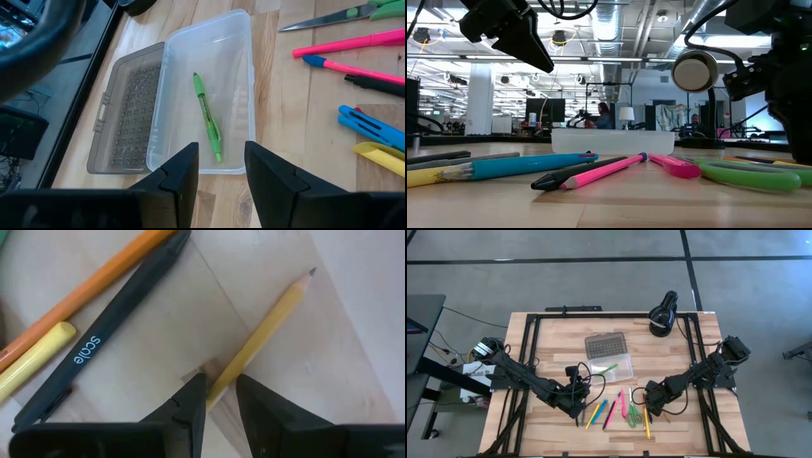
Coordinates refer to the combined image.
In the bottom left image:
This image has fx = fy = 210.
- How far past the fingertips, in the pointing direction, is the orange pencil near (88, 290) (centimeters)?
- 0.6 centimeters.
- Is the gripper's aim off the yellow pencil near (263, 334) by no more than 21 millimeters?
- No.
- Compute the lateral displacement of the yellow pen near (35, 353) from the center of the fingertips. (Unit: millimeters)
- Left by 97 millimeters.
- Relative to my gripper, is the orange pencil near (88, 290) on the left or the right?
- Left.
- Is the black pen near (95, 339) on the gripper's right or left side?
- Left.
